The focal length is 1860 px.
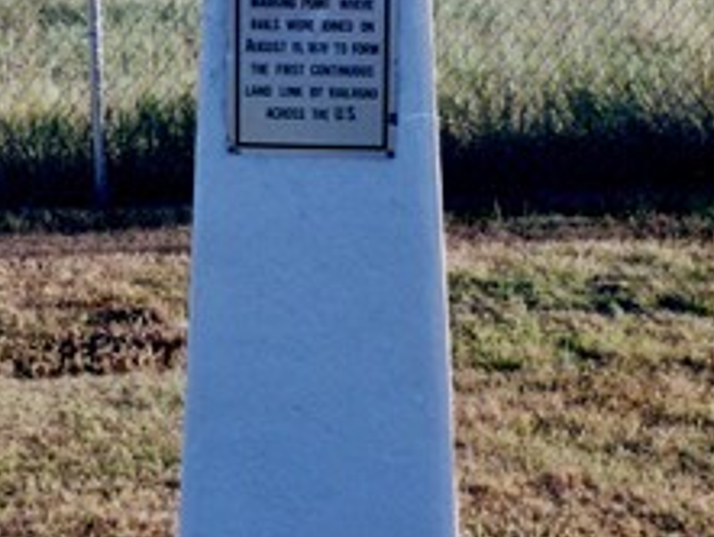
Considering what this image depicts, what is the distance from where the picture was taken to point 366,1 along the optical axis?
3.65m

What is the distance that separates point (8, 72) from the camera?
367 inches

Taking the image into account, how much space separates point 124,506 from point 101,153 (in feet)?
11.0

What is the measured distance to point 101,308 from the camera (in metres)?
6.84

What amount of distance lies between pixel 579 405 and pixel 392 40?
7.83 ft

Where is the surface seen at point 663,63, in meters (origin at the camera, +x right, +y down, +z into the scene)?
(1.49, -0.99, 8.96)

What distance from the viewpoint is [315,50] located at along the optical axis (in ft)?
12.0

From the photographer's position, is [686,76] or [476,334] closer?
[476,334]

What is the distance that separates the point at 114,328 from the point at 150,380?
1.75 ft

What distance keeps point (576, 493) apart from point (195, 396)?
5.32 feet

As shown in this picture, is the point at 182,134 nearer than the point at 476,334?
No

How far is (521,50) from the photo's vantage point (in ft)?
32.8

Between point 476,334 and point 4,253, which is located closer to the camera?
point 476,334

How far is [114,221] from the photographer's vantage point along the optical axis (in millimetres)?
8029

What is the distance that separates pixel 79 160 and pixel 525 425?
11.3 feet

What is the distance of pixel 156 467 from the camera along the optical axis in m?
5.40

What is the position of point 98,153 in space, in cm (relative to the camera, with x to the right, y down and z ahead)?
(-114, -51, 822)

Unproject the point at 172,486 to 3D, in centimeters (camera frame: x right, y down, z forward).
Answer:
(-52, 61, 525)

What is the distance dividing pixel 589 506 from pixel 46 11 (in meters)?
8.16

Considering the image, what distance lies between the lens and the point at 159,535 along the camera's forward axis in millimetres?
4928

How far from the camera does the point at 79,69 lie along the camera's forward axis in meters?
9.86
